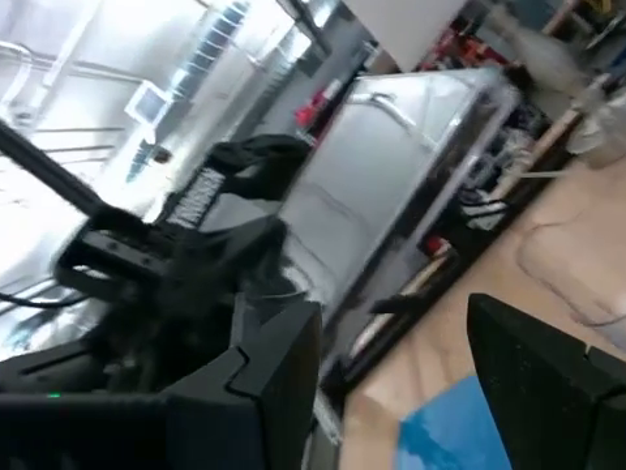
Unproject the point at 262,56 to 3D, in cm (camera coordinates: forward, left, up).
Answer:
(457.8, 52.6, 190.1)

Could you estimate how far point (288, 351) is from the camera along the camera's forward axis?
0.07 meters

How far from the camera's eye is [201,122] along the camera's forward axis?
4.66m

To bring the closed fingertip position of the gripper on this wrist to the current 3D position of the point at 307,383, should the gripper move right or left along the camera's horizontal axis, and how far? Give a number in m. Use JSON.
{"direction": "left", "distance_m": 0.022}

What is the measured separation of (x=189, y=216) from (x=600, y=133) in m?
0.52

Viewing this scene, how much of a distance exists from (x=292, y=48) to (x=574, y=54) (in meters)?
4.46

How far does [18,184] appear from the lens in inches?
138.63

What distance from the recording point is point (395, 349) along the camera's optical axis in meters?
0.72

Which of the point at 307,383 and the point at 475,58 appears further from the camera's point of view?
the point at 475,58

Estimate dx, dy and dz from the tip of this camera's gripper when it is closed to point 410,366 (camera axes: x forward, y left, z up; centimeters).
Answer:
(52.3, -12.7, -18.0)

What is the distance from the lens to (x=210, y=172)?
0.47 metres

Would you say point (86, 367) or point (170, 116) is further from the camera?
point (170, 116)

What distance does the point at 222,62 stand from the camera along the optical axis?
4539mm

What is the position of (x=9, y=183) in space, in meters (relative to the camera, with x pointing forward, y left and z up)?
(3.449, 2.308, 0.395)

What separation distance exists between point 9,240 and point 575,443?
14.645ft

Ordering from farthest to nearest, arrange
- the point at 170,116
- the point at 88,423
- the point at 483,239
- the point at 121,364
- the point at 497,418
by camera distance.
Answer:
1. the point at 170,116
2. the point at 483,239
3. the point at 121,364
4. the point at 497,418
5. the point at 88,423

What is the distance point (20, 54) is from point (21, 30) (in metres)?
0.16

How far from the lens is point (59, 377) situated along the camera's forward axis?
283 millimetres

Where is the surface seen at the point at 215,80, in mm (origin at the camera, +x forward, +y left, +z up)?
(4582, 1016, 1636)

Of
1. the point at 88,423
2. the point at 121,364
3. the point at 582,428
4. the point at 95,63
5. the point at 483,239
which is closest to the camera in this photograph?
the point at 88,423

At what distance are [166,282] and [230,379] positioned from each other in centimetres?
19.4

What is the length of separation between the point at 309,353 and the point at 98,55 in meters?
4.25

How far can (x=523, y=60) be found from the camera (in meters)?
0.54

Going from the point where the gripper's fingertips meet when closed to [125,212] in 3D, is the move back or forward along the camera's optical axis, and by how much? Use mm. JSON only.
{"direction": "forward", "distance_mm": 162}

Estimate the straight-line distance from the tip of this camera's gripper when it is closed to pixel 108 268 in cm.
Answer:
19.9

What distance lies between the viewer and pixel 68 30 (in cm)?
331.0
